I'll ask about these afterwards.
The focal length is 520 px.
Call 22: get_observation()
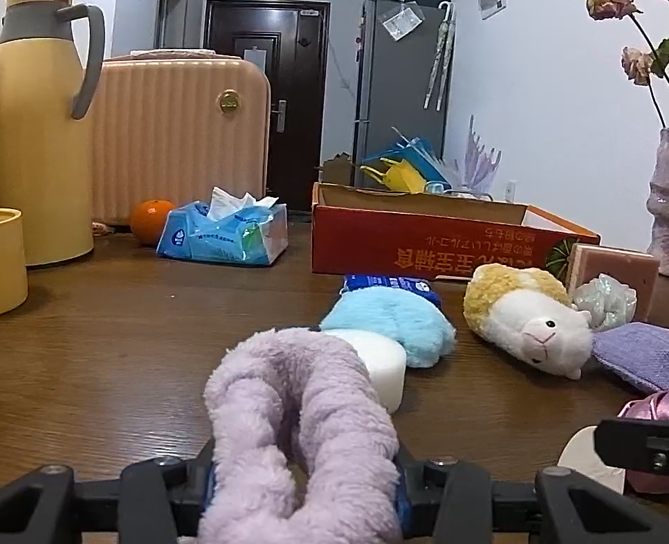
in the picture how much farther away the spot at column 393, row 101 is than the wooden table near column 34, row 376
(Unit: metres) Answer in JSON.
{"estimate_m": 2.82}
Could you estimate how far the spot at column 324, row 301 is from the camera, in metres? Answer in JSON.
{"estimate_m": 0.45}
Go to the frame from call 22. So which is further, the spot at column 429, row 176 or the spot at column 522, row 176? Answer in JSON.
{"estimate": "spot at column 429, row 176"}
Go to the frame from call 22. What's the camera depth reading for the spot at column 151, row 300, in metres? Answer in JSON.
{"estimate_m": 0.42}
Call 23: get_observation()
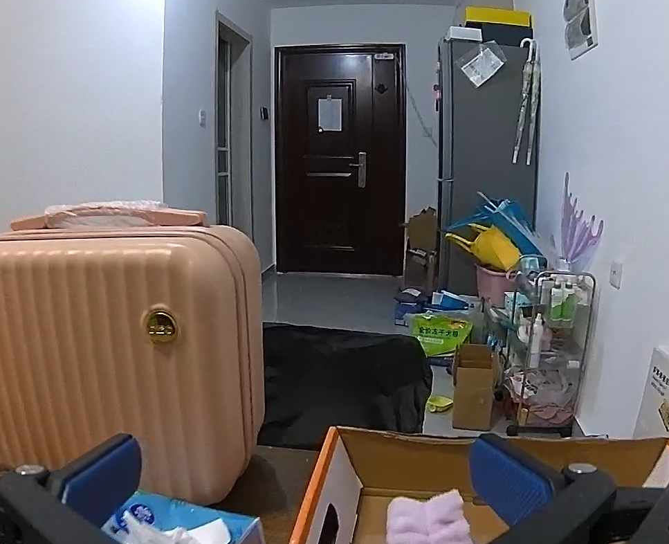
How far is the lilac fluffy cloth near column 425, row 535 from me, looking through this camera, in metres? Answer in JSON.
{"estimate_m": 0.30}
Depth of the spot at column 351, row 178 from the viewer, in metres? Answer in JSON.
{"estimate_m": 4.57}
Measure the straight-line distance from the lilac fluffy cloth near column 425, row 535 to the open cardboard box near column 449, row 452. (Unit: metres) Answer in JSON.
{"estimate_m": 0.13}
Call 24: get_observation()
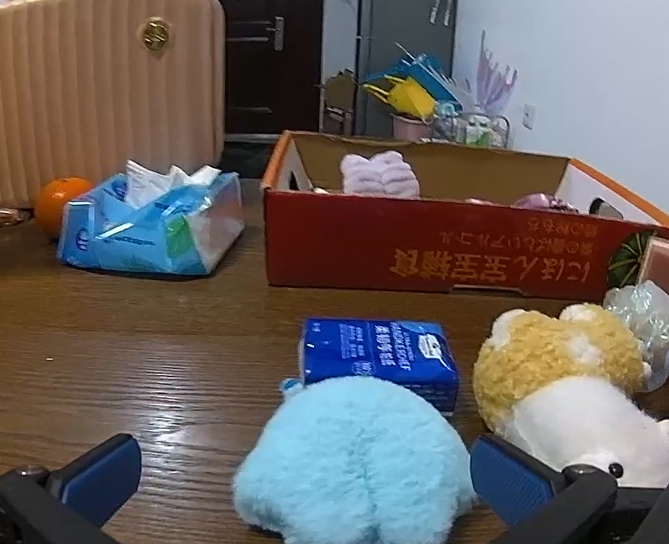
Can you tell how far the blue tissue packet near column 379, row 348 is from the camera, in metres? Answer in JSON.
{"estimate_m": 0.25}
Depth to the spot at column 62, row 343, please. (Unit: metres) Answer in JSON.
{"estimate_m": 0.28}
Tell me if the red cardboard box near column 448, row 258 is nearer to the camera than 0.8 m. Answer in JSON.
{"estimate": true}
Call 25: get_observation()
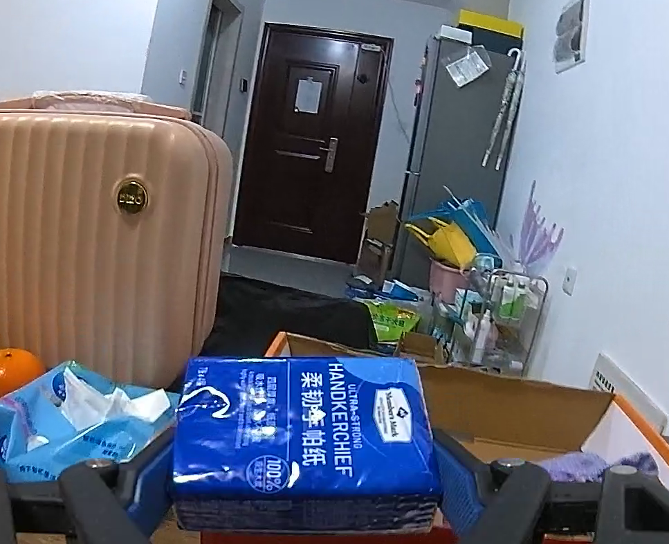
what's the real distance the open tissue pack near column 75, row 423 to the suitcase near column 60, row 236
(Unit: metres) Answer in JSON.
{"estimate_m": 0.16}
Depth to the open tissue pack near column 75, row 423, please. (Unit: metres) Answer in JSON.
{"estimate_m": 0.29}
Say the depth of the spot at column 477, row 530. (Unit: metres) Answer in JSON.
{"estimate_m": 0.07}
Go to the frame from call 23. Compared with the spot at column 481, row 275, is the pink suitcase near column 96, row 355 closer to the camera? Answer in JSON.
{"estimate": true}
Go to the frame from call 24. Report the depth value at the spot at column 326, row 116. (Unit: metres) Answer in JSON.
{"estimate_m": 4.38}
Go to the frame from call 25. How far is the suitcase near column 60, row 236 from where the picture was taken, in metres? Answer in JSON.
{"estimate_m": 0.36}
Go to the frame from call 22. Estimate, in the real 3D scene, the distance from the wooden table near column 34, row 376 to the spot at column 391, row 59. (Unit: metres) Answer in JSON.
{"estimate_m": 3.12}
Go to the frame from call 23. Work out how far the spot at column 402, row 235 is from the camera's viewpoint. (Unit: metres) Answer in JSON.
{"estimate_m": 4.61}
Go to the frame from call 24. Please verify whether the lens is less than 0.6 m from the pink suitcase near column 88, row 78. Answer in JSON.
{"estimate": true}
